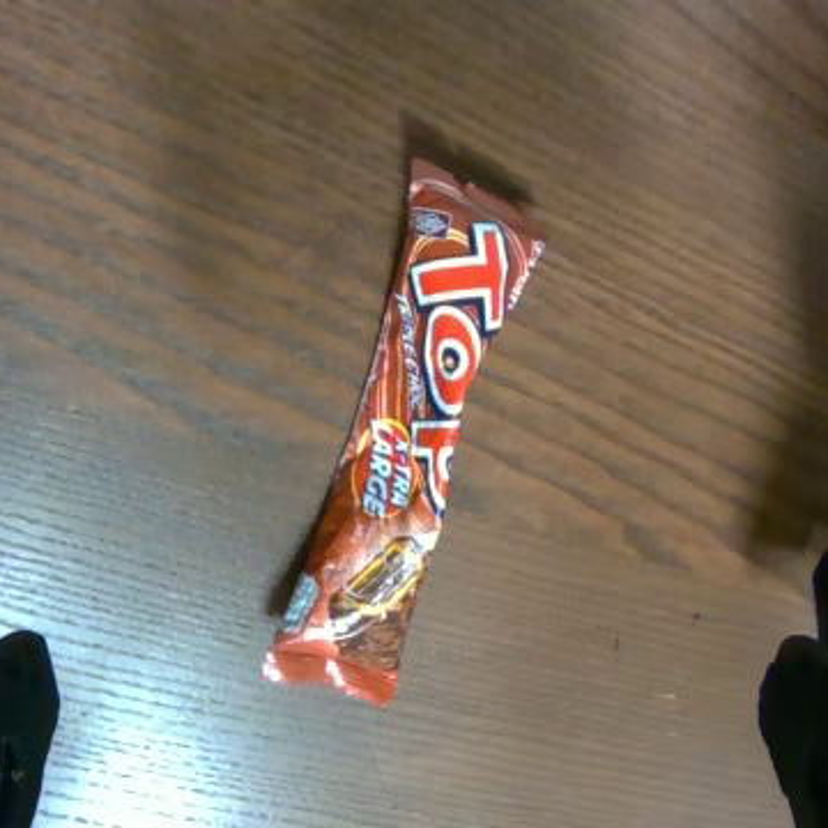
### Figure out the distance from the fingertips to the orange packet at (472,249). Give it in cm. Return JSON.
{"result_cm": 15.5}

